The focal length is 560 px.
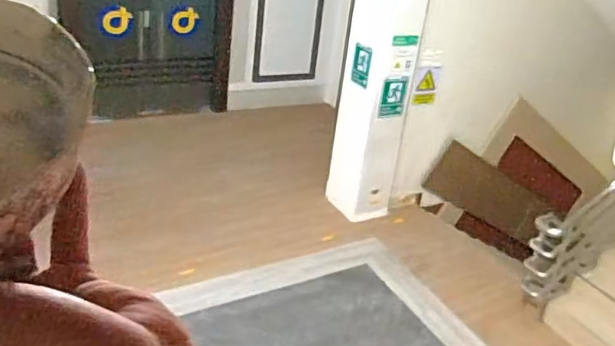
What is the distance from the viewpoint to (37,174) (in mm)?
305

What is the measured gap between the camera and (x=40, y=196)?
298 millimetres

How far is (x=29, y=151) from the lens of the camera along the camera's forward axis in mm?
311

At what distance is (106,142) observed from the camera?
3.308 ft

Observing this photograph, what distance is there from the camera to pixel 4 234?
0.921 ft

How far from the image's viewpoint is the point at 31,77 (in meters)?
0.339

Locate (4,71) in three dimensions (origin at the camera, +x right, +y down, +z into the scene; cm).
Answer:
(-17.4, -6.0, 33.4)

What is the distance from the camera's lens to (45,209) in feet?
0.972

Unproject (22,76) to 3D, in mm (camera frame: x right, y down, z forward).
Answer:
(-166, -58, 337)

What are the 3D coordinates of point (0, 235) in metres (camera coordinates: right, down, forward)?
(-0.144, 0.028, 0.279)

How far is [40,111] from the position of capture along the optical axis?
0.326m

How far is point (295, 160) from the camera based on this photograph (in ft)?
4.727
